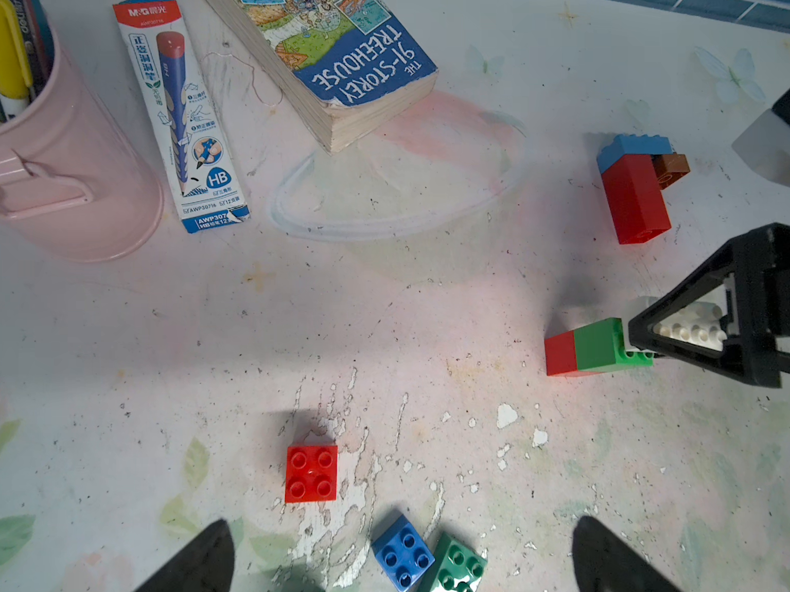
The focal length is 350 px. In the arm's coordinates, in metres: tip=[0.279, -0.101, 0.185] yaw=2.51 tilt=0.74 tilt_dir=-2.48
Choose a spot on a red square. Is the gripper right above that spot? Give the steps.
Red square: pixel (312, 462)
Spot straight below the gripper: (346, 455)
Error right in the picture ≈ -0.024 m
Error up in the picture ≈ 0.000 m
Picture right, in the arm's axes = (cos(yaw), sin(yaw)) = (cos(2.51), sin(2.51)) = (-0.807, 0.590)
Picture up, in the arm's axes = (-sin(yaw), cos(yaw)) = (-0.590, -0.807)
Move = error right × picture right + error up × picture up = -0.024 × (-0.807, 0.590) + 0.000 × (-0.590, -0.807) = (0.019, -0.014) m
Goal = tip + move = (0.279, -0.101) + (0.019, -0.014) = (0.298, -0.115) m
Distance to move = √(0.019² + (-0.014)²) = 0.024 m
Lined up (within 0.02 m)? 0.024 ≥ 0.02, so no
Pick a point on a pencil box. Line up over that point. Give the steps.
Pencil box: pixel (192, 143)
Spot straight below the gripper: (346, 455)
Error right in the picture ≈ -0.126 m
Error up in the picture ≈ 0.220 m
Picture right, in the arm's axes = (cos(yaw), sin(yaw)) = (cos(2.51), sin(2.51)) = (-0.807, 0.590)
Picture up, in the arm's axes = (-sin(yaw), cos(yaw)) = (-0.590, -0.807)
Move = error right × picture right + error up × picture up = -0.126 × (-0.807, 0.590) + 0.220 × (-0.590, -0.807) = (-0.028, -0.252) m
Goal = tip + move = (0.279, -0.101) + (-0.028, -0.252) = (0.251, -0.353) m
Distance to move = √((-0.028)² + (-0.252)²) = 0.254 m
Lined up before moving (within 0.02 m)? 0.254 ≥ 0.02, so no
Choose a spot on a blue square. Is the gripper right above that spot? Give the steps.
Blue square: pixel (401, 552)
Spot straight below the gripper: (346, 455)
Error right in the picture ≈ 0.040 m
Error up in the picture ≈ -0.060 m
Picture right, in the arm's axes = (cos(yaw), sin(yaw)) = (cos(2.51), sin(2.51)) = (-0.807, 0.590)
Picture up, in the arm's axes = (-sin(yaw), cos(yaw)) = (-0.590, -0.807)
Move = error right × picture right + error up × picture up = 0.040 × (-0.807, 0.590) + (-0.060) × (-0.590, -0.807) = (0.003, 0.072) m
Goal = tip + move = (0.279, -0.101) + (0.003, 0.072) = (0.282, -0.029) m
Distance to move = √(0.003² + 0.072²) = 0.072 m
Lined up (within 0.02 m)? 0.072 ≥ 0.02, so no
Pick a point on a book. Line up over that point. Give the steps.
Book: pixel (336, 51)
Spot straight below the gripper: (346, 455)
Error right in the picture ≈ -0.020 m
Error up in the picture ≈ 0.311 m
Picture right, in the arm's axes = (cos(yaw), sin(yaw)) = (cos(2.51), sin(2.51)) = (-0.807, 0.590)
Picture up, in the arm's axes = (-sin(yaw), cos(yaw)) = (-0.590, -0.807)
Move = error right × picture right + error up × picture up = -0.020 × (-0.807, 0.590) + 0.311 × (-0.590, -0.807) = (-0.167, -0.263) m
Goal = tip + move = (0.279, -0.101) + (-0.167, -0.263) = (0.112, -0.364) m
Distance to move = √((-0.167)² + (-0.263)²) = 0.312 m
Lined up before moving (within 0.02 m)? 0.312 ≥ 0.02, so no
